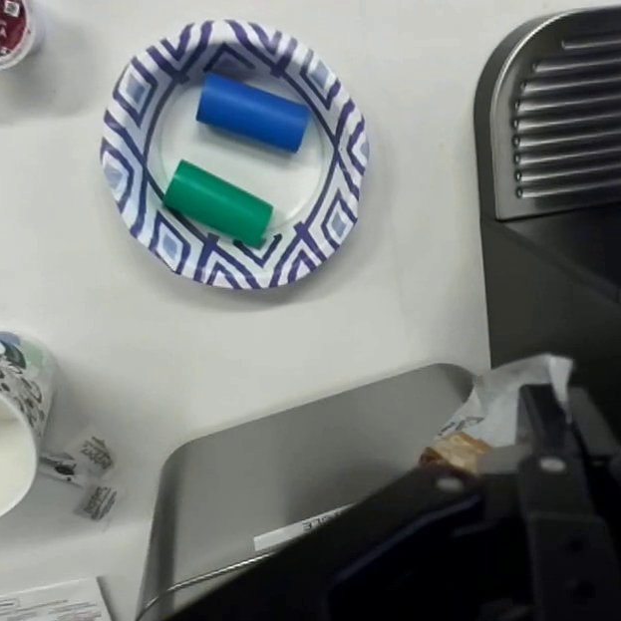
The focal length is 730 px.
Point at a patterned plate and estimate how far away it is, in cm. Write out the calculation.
Pixel: (225, 46)
Edges: (104, 129), (360, 179)
Apparent span = √((360 - 104)² + (179 - 129)²) = 261 px
Physical span ≈ 14.5 cm
Depth = focal length × physical span / apparent span = 730 × 14.5 / 261 = 40.6 cm
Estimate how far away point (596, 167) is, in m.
0.473
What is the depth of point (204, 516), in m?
0.418
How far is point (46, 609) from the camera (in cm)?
52.9
